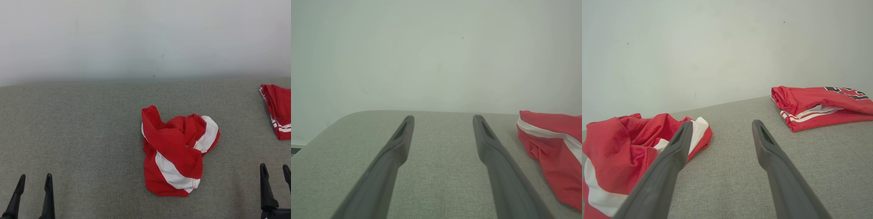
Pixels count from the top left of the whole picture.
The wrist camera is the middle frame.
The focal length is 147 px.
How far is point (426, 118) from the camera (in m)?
0.45
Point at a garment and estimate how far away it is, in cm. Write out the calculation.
Location: (575, 155)
Opposite edges: (569, 205), (575, 116)
Apparent size = √((575 − 569)² + (205 − 116)²) = 89 px
True size ≈ 14.1 cm
Depth = focal length × true size / apparent size = 147 × 14.1 / 89 = 23.3 cm
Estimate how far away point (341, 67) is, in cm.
59.0
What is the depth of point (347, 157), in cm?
29.6
